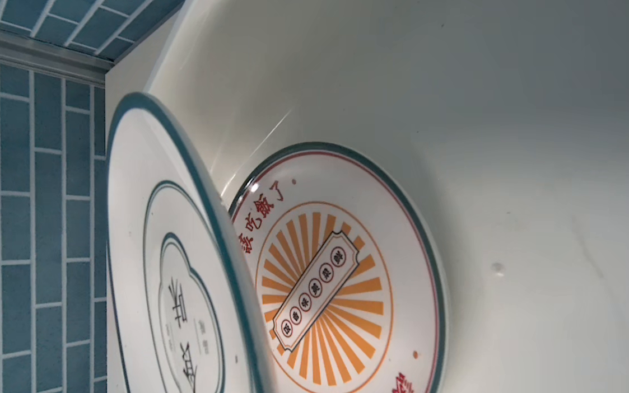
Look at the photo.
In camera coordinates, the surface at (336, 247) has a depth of 21.1 cm.
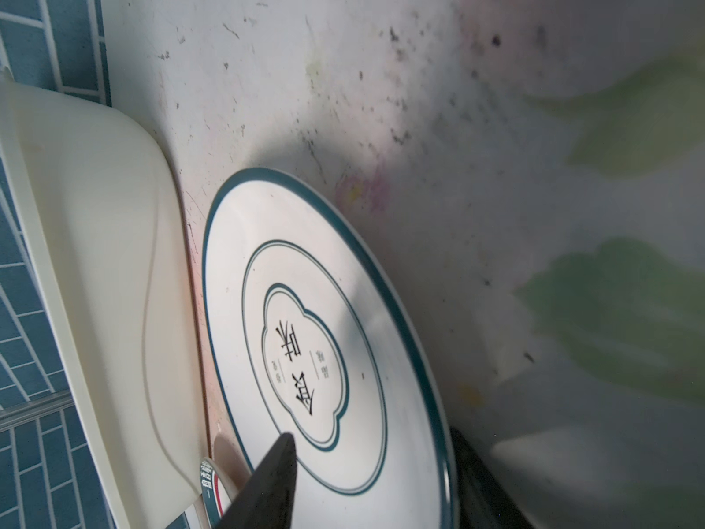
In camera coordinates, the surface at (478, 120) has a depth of 7.1 cm.
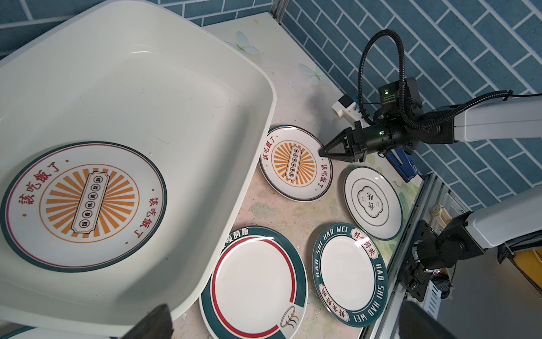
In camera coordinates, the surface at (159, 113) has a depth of 44.9 cm.
